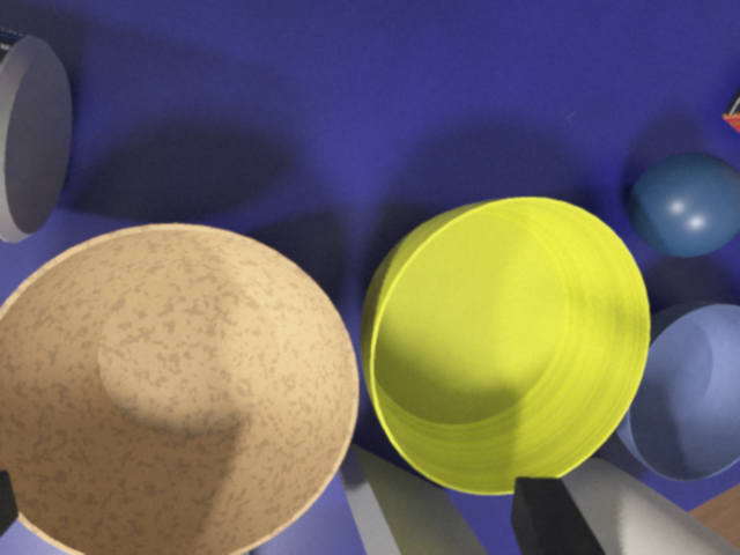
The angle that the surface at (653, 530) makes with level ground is 89 deg.
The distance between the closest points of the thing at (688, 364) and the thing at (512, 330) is 2.0 centimetres.
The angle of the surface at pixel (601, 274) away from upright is 9 deg.
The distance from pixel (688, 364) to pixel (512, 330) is 12.9 centimetres.
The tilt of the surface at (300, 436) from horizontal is 64 deg.
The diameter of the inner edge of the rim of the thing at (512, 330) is 13.5 centimetres.
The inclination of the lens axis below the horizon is 72 deg.
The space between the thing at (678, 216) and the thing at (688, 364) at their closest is 2.8 centimetres.
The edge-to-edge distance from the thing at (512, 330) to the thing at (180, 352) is 0.7 centimetres.
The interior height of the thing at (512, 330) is 5.3 centimetres.
